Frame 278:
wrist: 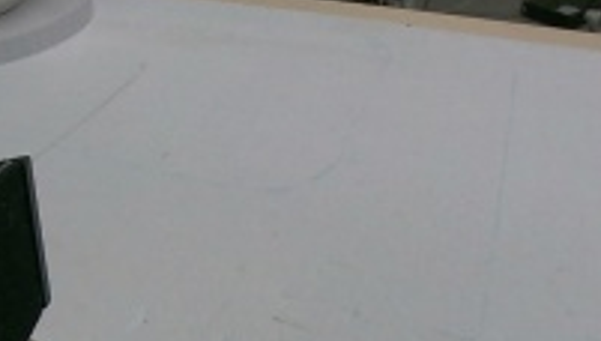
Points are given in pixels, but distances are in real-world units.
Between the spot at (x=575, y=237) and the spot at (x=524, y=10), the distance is 79.6 in.
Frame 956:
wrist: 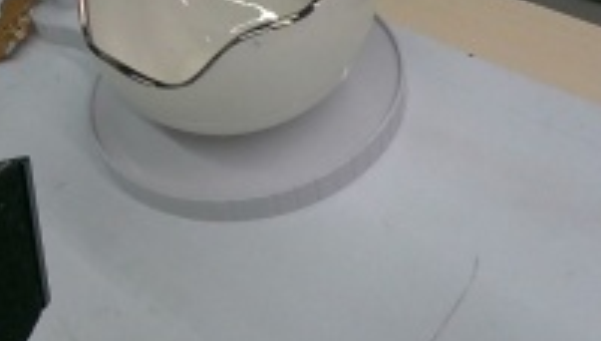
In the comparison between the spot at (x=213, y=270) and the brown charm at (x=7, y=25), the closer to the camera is the spot at (x=213, y=270).
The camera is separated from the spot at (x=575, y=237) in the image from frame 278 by 9.8 in.
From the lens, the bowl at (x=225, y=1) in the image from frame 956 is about 13.3 in away.
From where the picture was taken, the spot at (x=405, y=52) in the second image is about 14.2 in away.
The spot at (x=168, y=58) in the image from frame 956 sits 13.2 in from the camera.
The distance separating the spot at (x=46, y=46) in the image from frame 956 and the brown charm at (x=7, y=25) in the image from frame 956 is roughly 1.1 in.
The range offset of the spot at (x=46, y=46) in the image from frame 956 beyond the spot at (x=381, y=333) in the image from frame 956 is 5.7 in.
